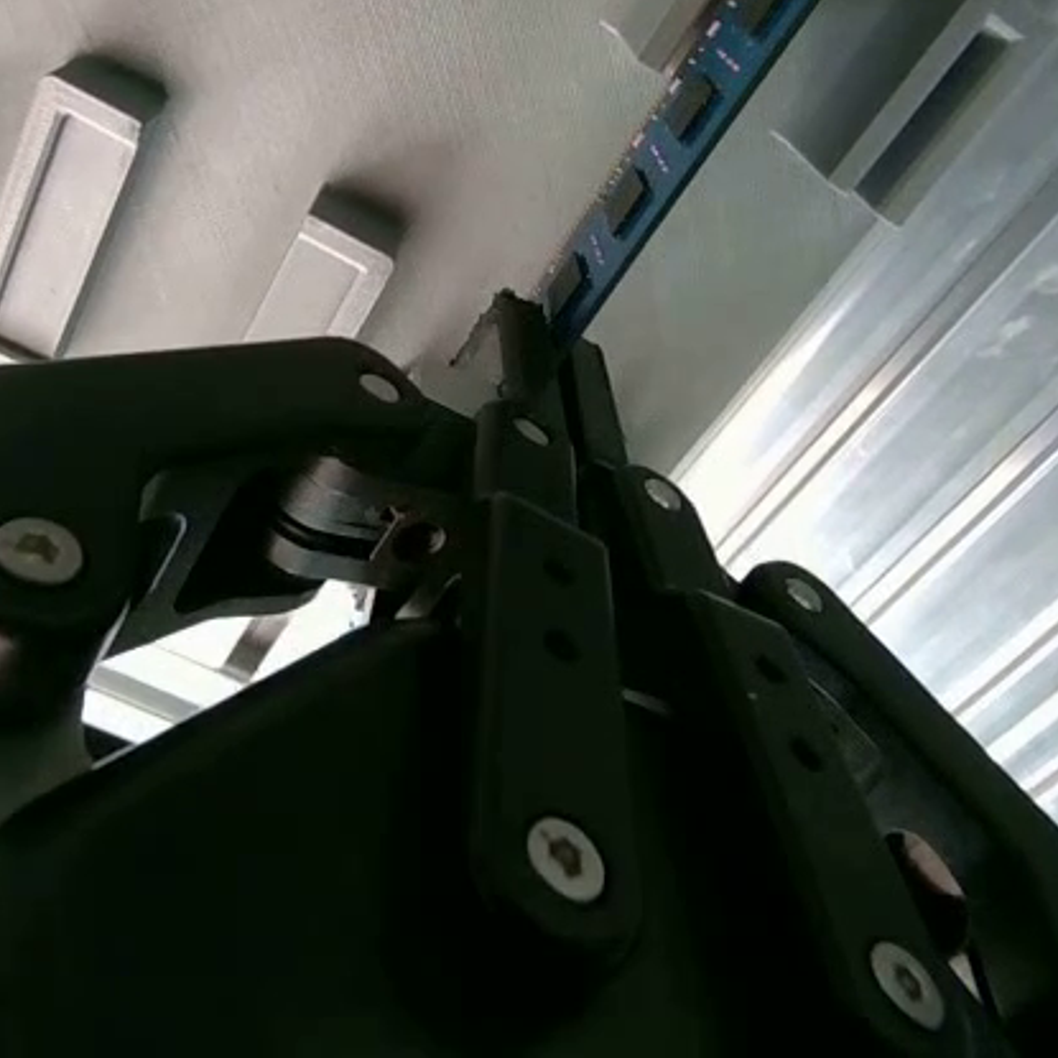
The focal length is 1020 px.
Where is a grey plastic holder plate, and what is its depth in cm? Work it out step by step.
Position in the image: (90, 115)
Edge pixels: (5, 197), (106, 237)
Apparent span = sqrt((106 - 5)^2 + (237 - 197)^2) = 109 px
Actual span: about 1.8 cm
Distance from the camera = focal length * actual span / apparent span = 1020 * 1.8 / 109 = 16.8 cm
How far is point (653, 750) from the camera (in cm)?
9.1
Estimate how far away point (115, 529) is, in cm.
8.3
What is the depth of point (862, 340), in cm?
20.0
